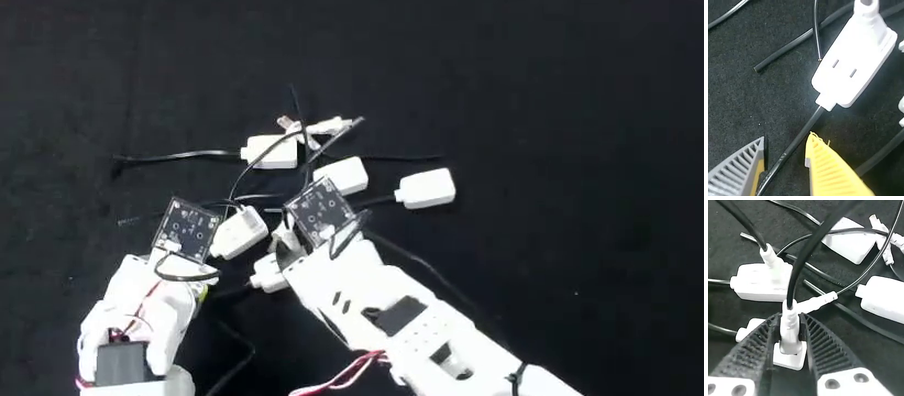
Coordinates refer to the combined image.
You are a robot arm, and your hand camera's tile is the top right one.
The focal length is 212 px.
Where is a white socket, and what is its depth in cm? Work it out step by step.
Pixel: (854, 63)
Edges: (826, 109), (880, 14)
Apparent span = sqrt((880 - 826)^2 + (109 - 14)^2) = 109 px
True span ≈ 6.0 cm
Depth = focal length * true span / apparent span = 212 * 6.0 / 109 = 11.7 cm
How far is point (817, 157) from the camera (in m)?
0.108
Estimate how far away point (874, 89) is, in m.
0.138
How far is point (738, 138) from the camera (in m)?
0.164
